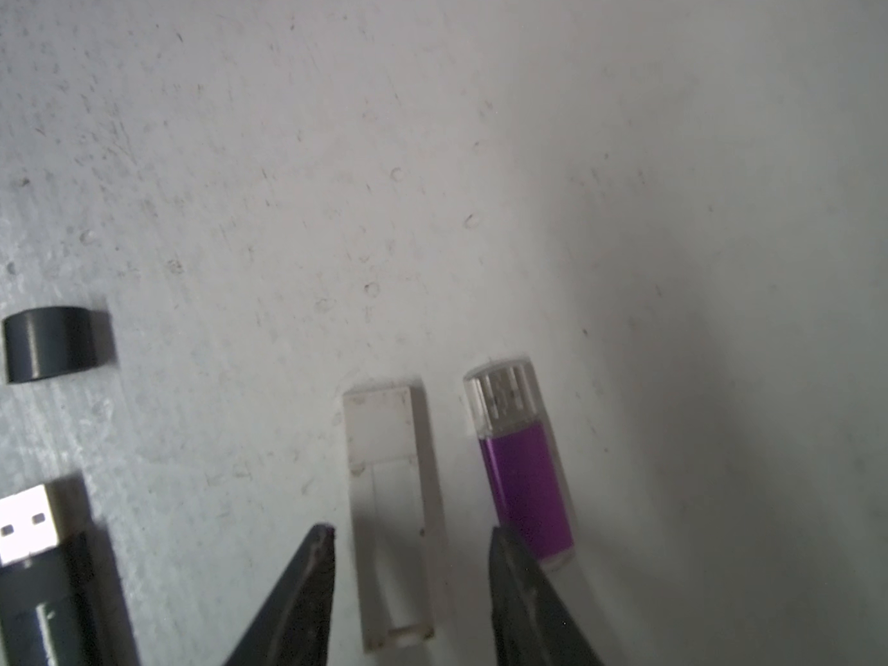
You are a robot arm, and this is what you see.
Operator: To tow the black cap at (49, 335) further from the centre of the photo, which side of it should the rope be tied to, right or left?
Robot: left
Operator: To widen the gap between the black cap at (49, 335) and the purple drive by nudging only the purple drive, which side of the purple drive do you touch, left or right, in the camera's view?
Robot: left
